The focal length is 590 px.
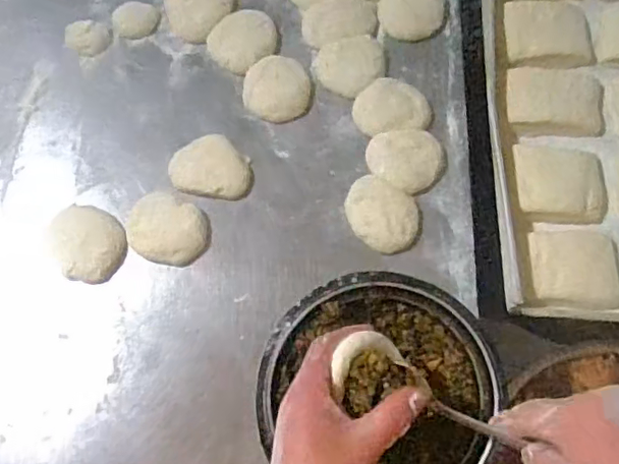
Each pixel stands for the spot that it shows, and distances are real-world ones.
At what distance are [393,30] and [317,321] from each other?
14.15 inches

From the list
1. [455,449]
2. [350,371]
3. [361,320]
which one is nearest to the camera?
[350,371]

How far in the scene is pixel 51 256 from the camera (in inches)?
22.58

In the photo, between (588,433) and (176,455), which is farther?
(176,455)

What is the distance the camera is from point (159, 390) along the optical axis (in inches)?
21.66

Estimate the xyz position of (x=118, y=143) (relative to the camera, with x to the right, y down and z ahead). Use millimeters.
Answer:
(-199, -92, 611)

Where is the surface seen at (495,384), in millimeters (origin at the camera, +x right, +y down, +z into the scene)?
(147, 120, 466)

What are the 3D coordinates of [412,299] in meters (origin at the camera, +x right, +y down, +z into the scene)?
(0.086, 0.056, 0.489)

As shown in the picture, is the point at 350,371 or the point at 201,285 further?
the point at 201,285

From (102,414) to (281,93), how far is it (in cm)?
35.9

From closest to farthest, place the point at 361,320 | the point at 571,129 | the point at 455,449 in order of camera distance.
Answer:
the point at 455,449 → the point at 361,320 → the point at 571,129

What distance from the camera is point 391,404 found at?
385 mm

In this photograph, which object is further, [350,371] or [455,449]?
[455,449]

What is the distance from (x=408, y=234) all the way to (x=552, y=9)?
27.3 centimetres

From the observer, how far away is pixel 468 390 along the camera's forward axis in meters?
0.48

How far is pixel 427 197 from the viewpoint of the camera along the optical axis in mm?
604

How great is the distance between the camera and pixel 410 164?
59.4 centimetres

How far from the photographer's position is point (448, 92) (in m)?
0.64

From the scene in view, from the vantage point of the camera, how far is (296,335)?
476 mm

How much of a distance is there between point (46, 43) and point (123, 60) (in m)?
0.09

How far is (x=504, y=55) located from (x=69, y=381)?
524 mm

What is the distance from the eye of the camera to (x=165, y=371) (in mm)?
554

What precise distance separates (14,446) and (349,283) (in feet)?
1.11
